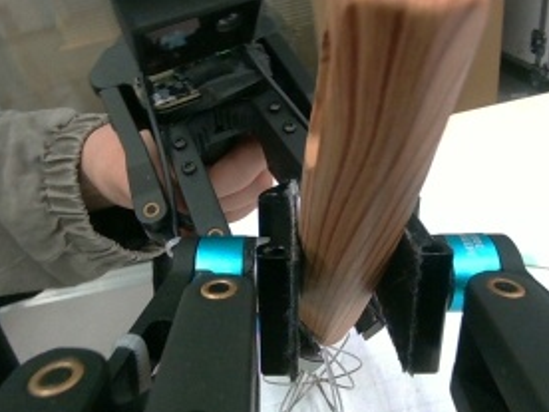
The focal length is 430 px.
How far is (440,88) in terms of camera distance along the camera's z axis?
5.4 centimetres

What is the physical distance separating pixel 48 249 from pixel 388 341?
22.1cm

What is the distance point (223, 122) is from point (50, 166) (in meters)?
0.125

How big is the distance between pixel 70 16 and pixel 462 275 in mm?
2615

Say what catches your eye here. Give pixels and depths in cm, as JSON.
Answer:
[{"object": "wooden handle", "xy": [380, 114], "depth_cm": 5.6}]

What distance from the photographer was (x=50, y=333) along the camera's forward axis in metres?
1.351

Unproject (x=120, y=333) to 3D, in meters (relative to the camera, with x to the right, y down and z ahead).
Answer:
(-0.452, 0.374, 1.288)

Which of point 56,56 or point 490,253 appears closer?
point 490,253

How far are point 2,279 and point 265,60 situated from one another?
8.48 inches

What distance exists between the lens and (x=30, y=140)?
24.5cm

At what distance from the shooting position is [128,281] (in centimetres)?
148.9

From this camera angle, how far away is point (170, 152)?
0.154 metres

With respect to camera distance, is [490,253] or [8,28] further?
[8,28]

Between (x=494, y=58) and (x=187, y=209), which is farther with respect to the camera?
(x=494, y=58)

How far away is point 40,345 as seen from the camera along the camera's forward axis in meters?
1.317

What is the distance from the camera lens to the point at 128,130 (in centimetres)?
15.6

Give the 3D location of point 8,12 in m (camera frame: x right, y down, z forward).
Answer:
(-1.307, -0.953, 2.158)

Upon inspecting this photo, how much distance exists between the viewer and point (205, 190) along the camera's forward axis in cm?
14.5
